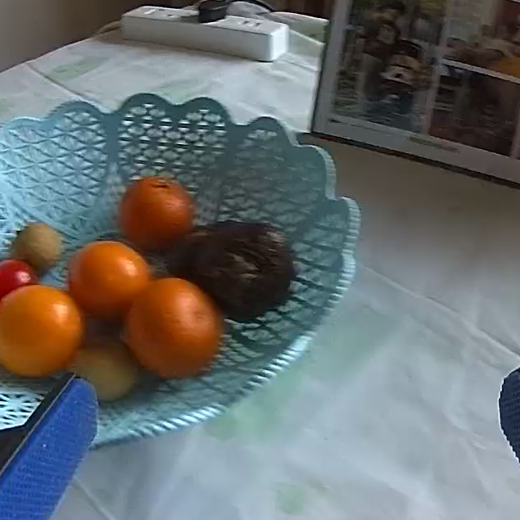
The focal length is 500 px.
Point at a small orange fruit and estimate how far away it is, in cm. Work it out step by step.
Location: (173, 320)
Edges: (134, 299), (213, 358)
Apparent span = √((213 − 134)² + (358 − 299)²) = 99 px
Real span ≈ 3.7 cm
Depth = focal length × real span ÷ apparent span = 500 × 3.7 ÷ 99 = 18.7 cm
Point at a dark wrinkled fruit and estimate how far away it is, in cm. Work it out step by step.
Location: (241, 264)
Edges: (212, 297), (268, 225)
Apparent span = √((268 − 212)² + (297 − 225)²) = 91 px
Real span ≈ 3.6 cm
Depth = focal length × real span ÷ apparent span = 500 × 3.6 ÷ 91 = 19.8 cm
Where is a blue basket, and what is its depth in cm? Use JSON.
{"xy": [59, 169], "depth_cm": 26.6}
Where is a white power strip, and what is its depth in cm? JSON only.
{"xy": [237, 36], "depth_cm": 46.6}
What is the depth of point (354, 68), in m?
0.337
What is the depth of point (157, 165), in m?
0.281
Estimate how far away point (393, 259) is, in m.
0.267
